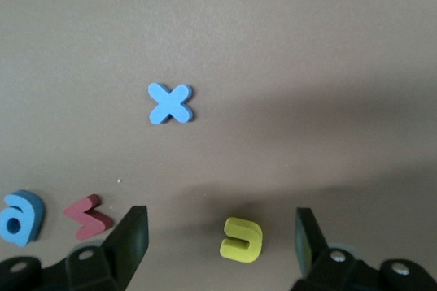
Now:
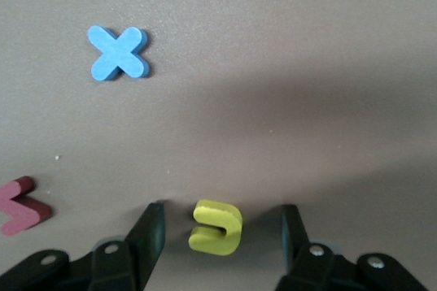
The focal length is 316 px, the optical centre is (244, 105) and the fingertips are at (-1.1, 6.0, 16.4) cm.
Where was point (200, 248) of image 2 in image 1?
[229, 256]
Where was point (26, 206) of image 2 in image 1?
[94, 218]
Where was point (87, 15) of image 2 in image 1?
[147, 75]
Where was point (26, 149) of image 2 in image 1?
[95, 173]
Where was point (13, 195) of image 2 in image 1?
[85, 209]
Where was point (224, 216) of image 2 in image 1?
[248, 231]
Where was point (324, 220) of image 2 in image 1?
[336, 223]
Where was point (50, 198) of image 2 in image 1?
[112, 212]
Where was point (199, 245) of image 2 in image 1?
[228, 254]
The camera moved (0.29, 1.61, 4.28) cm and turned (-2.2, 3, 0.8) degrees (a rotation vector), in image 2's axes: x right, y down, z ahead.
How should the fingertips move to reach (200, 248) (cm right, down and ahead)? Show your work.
Match in image 1: (229, 256)
Lens distortion: small
Without the rotation = (229, 256) rotated by (2.2, -3, -0.8) degrees = (215, 242)
Parallax in x = 215 − 200 = 15 px
Pixels from centre = 215 − 244 = -29 px
Depth = (focal length × move right − pixels from centre × move ahead) / parallax = (316 × 0.29 − (-29) × 4.28) / 15 = (91.64 − (-124.12)) / 15 = 215.76 / 15 = 14.4 cm
Right of the camera = (x − centre x) × depth / focal length = (200 − 244) × 14.4 / 316 = -2.0 cm
Down from the camera = (y − centre y) × depth / focal length = (248 − 105) × 14.4 / 316 = 6.5 cm
From the fingertips = (right, down, depth) − fingertips = (-2.0, 6.5, 14.4) − (-1.1, 6.0, 16.4) = (-0.9, 0.5, -2.0) cm
Between the fingers? yes
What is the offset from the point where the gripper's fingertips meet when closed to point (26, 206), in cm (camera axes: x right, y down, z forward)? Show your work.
Match in image 1: (94, 218)
Lens distortion: small
Without the rotation = (94, 218) rotated by (2.2, -3, -0.8) degrees = (77, 209)
Parallax in x = 77 − 26 = 51 px
Pixels from centre = 77 − 244 = -167 px
Depth = (focal length × move right − pixels from centre × move ahead) / parallax = (316 × 0.29 − (-167) × 4.28) / 51 = (91.64 − (-714.76)) / 51 = 806.4 / 51 = 15.8 cm
Right of the camera ≈ -11.1 cm
Down from the camera ≈ 5.2 cm
From the fingertips = (right, down, depth) − fingertips = (-11.1, 5.2, 15.8) − (-1.1, 6.0, 16.4) = (-10.0, -0.8, -0.6) cm
Between the fingers? no
